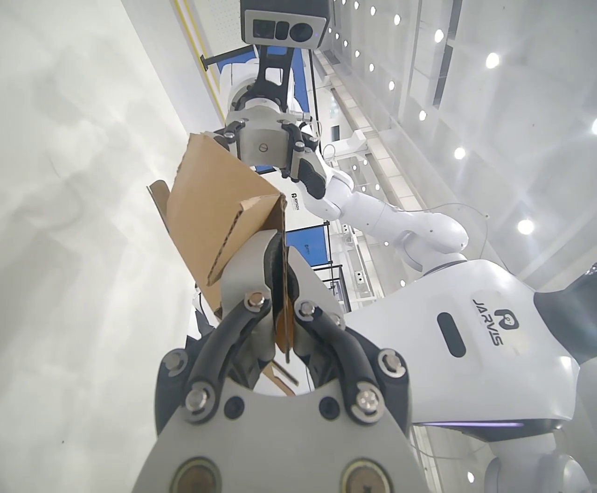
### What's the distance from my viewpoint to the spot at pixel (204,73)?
2429 millimetres

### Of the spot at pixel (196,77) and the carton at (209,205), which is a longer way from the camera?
The spot at pixel (196,77)

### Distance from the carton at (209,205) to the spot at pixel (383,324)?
415 millimetres

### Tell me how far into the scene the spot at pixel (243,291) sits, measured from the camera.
96 millimetres

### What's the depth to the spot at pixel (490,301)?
328 millimetres

